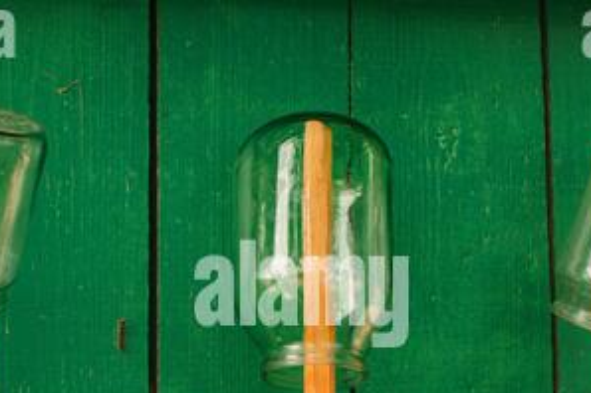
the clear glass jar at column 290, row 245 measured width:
0.119 metres
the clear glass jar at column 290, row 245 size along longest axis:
0.221 metres
